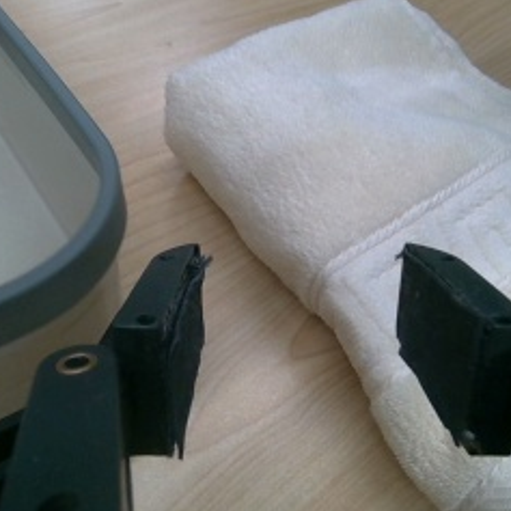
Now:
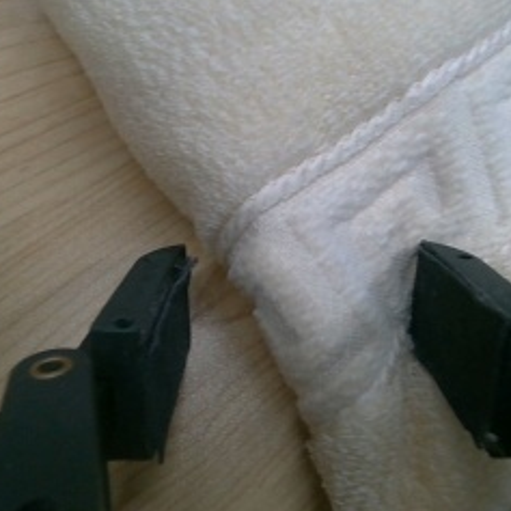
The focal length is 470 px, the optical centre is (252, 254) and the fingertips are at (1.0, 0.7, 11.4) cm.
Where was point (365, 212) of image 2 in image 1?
[386, 272]
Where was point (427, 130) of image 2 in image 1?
[416, 234]
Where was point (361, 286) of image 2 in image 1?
[386, 314]
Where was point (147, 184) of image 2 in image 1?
[264, 271]
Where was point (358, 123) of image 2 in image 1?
[378, 229]
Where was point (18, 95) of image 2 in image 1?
[179, 228]
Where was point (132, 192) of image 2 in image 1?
[254, 279]
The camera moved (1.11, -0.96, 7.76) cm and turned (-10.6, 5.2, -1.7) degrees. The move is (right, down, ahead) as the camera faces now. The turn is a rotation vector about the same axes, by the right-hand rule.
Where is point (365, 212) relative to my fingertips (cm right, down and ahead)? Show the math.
In image 1: (386, 272)
Lens distortion: too large to triangulate
Estimated depth ≈ 10.0 cm
Right of the camera = (x - centre x) × depth / focal length = (365 - 252) × 10.0 / 470 = 2.4 cm
Down from the camera = (y - centre y) × depth / focal length = (212 - 254) × 10.0 / 470 = -0.9 cm
Offset = (right, down, depth) - fingertips = (2.4, -0.9, 10.0) - (1.0, 0.7, 11.4) = (1.4, -1.6, -1.4) cm
Would closing now pinch that exact spot? no
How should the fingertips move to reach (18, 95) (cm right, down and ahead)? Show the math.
In image 1: (179, 228)
Lens distortion: small
Without the rotation = (179, 228) rotated by (10.6, -5.2, 1.7) degrees = (134, 135)
Parallax in x = 134 - 18 = 116 px
Pixels from centre = 134 - 252 = -118 px
Depth = (focal length × move right - pixels from centre × move ahead) / parallax = (470 × 1.11 - (-118) × 7.76) / 116 = (521.7 - (-915.68)) / 116 = 1437.38 / 116 = 12.4 cm
Right of the camera = (x - centre x) × depth / focal length = (18 - 252) × 12.4 / 470 = -6.2 cm
Down from the camera = (y - centre y) × depth / focal length = (95 - 254) × 12.4 / 470 = -4.2 cm
Offset = (right, down, depth) - fingertips = (-6.2, -4.2, 12.4) - (1.0, 0.7, 11.4) = (-7.2, -4.9, 1.0) cm
Would closing now pinch that exact spot? no
